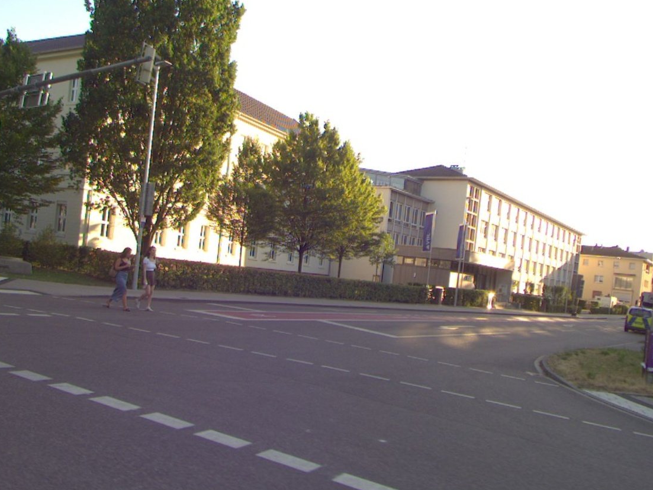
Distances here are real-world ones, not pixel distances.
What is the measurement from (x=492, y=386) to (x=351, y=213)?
28.7m

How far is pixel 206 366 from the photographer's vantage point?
864 centimetres

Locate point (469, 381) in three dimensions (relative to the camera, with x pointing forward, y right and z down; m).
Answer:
(11.17, 2.72, 2.52)

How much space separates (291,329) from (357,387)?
738 centimetres

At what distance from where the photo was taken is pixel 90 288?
20.9m

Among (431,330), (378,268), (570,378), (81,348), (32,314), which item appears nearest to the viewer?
(81,348)

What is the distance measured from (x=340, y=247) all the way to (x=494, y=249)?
3849cm

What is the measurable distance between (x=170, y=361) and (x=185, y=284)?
1687cm

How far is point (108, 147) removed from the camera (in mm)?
25783

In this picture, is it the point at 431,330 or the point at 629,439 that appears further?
the point at 431,330

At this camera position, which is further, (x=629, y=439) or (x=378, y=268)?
(x=378, y=268)

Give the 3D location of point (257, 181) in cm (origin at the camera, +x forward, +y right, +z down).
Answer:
(3494, -412, -366)

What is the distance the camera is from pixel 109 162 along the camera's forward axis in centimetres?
2609

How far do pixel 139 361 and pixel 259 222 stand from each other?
25.9 meters

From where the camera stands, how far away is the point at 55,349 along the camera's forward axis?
8295 millimetres

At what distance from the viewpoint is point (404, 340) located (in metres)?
17.1

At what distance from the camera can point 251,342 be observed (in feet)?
39.8

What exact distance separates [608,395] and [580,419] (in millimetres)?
3623

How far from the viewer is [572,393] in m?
11.7

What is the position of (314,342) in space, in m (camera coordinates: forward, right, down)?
(13.70, -0.28, 2.21)

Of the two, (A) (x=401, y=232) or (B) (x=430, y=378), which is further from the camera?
(A) (x=401, y=232)

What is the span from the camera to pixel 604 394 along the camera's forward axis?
39.5 ft

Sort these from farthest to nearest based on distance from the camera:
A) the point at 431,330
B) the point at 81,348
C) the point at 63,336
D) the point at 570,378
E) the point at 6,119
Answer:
the point at 6,119 > the point at 431,330 > the point at 570,378 > the point at 63,336 > the point at 81,348
